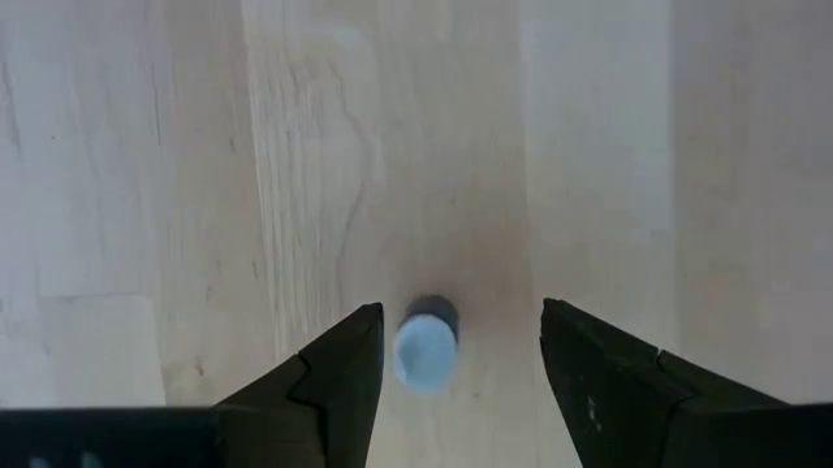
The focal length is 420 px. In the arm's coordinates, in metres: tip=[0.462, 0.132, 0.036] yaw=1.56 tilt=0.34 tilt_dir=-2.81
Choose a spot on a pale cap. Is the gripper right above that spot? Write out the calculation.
Pale cap: pixel (426, 350)
Going straight down, the gripper lands at: (461, 295)
Error right in the picture ≈ -0.009 m
Error up in the picture ≈ -0.011 m
Picture right, in the arm's axes = (cos(yaw), sin(yaw)) = (cos(1.56), sin(1.56)) = (0.011, 1.000)
Picture up, in the arm's axes = (-sin(yaw), cos(yaw)) = (-1.000, 0.011)
Move = error right × picture right + error up × picture up = -0.009 × (0.011, 1.000) + (-0.011) × (-1.000, 0.011) = (0.011, -0.009) m
Goal = tip + move = (0.462, 0.132) + (0.011, -0.009) = (0.473, 0.123) m
Length of the move = √(0.011² + (-0.009)²) = 0.014 m
Lined up (within 0.02 m)? 0.014 < 0.02, so yes
